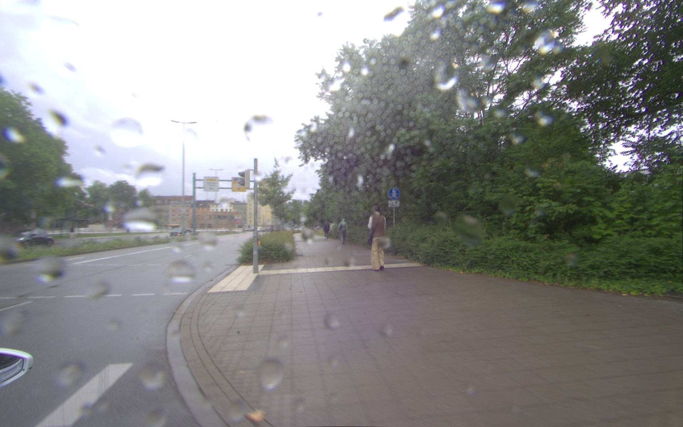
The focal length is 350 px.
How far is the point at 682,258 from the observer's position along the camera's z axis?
649cm

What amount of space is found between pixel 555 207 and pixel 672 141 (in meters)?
5.30

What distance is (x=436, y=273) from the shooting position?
9.89 m

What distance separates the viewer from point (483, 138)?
468 inches

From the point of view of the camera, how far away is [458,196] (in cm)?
1188

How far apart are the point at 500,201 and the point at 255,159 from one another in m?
7.41

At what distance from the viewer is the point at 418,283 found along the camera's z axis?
8203mm

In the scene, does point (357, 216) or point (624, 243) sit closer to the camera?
point (624, 243)

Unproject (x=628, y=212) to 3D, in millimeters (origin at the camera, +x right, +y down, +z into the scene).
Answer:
(6383, -158, 7794)

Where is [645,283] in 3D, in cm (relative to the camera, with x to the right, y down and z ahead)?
(584, 116, 672)

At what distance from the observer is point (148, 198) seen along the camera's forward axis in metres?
77.4

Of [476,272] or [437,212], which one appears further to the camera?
[437,212]

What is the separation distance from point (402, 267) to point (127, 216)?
79.5m

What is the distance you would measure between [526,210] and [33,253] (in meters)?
18.5

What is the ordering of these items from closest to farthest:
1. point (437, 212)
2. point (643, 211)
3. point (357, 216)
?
point (643, 211), point (437, 212), point (357, 216)

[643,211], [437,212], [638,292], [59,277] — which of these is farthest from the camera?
[437,212]

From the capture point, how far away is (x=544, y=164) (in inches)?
364

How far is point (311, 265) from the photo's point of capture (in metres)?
12.6

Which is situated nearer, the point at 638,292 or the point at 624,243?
the point at 638,292

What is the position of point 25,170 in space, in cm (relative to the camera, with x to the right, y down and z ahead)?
(-3482, -518, 3845)

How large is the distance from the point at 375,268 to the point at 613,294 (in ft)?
18.3

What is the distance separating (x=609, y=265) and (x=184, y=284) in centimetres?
974

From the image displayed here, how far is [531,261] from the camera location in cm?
815
